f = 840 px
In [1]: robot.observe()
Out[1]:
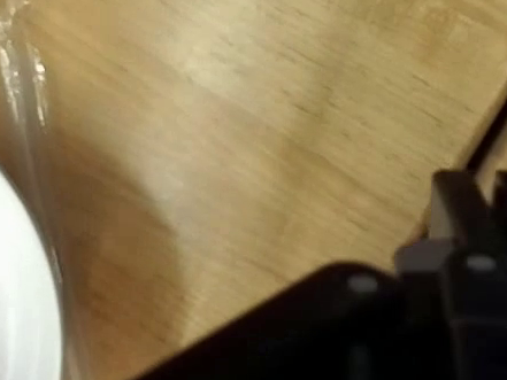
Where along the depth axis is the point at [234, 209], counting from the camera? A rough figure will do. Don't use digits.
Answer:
fourteen inches
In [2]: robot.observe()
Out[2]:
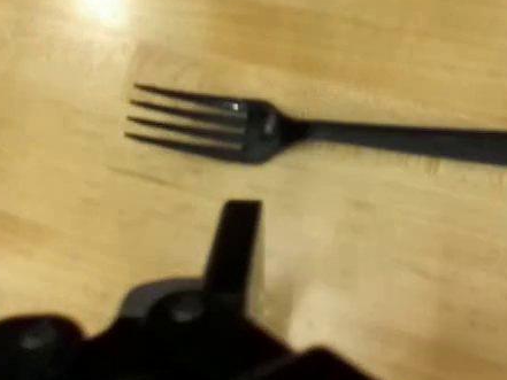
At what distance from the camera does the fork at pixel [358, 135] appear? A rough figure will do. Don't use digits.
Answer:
twelve inches
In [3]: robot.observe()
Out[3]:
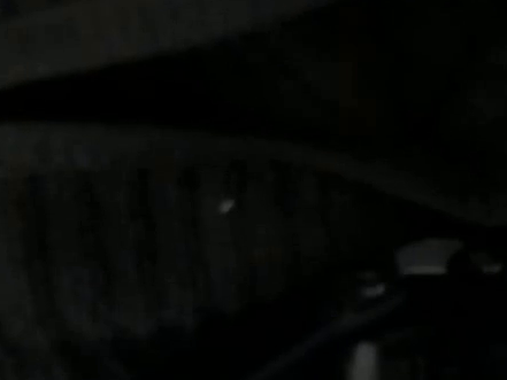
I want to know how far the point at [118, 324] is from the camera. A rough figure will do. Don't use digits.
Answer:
five inches
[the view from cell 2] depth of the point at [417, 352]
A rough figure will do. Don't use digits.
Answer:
eleven inches
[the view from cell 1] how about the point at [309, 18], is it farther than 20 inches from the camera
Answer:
no
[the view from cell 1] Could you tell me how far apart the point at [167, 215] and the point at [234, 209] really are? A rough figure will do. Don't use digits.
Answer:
one inch
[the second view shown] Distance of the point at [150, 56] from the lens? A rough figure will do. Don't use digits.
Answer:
thirteen inches
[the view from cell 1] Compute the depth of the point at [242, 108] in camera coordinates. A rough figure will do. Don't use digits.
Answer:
fourteen inches
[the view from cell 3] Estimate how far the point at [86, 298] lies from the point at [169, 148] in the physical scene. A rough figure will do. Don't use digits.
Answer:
one inch
